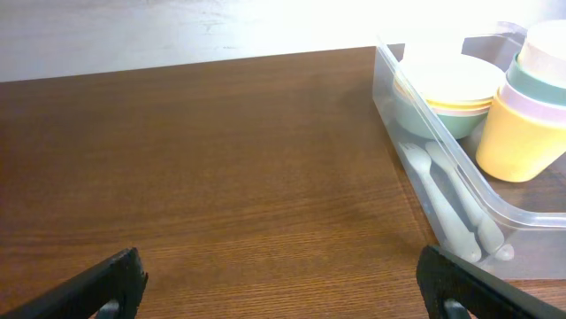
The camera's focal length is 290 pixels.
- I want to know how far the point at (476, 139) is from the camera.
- Roughly 35.9 centimetres
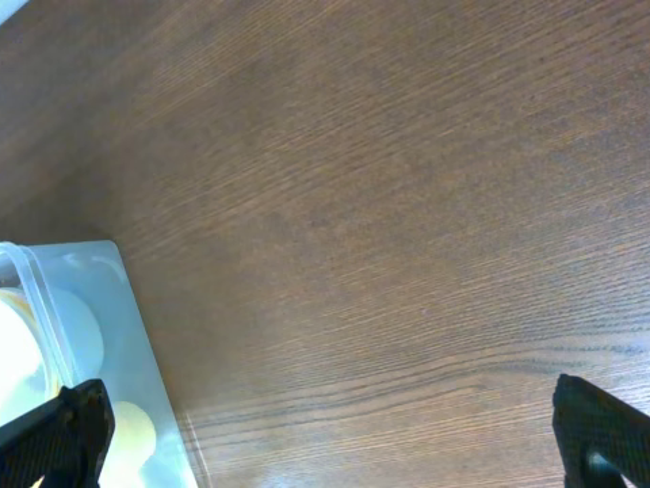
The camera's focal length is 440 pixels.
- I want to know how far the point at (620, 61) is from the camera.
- Roughly 24.7 centimetres
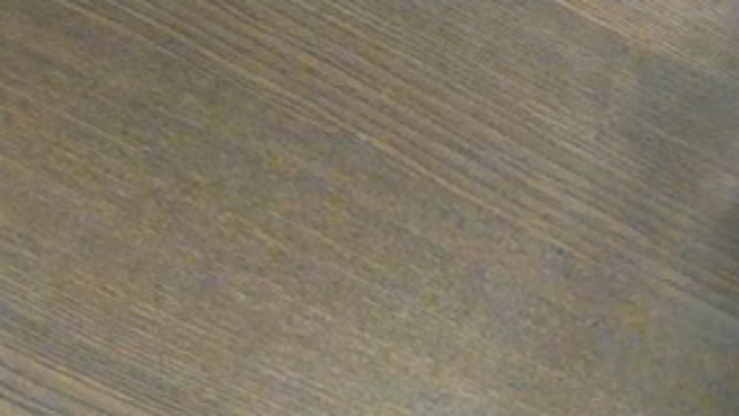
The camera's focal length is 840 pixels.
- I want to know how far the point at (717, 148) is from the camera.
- Roughly 42.7 centimetres
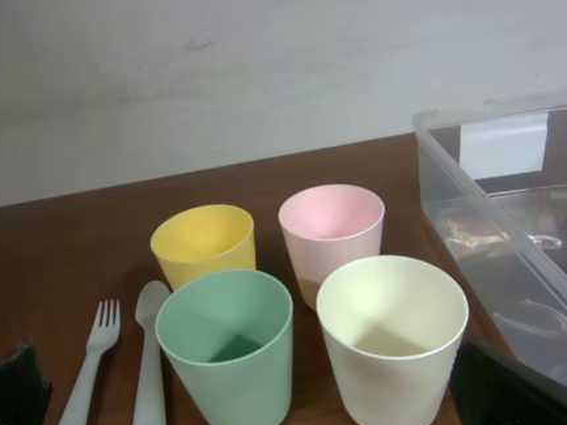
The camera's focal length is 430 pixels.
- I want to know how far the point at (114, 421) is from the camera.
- Roughly 27.9 centimetres
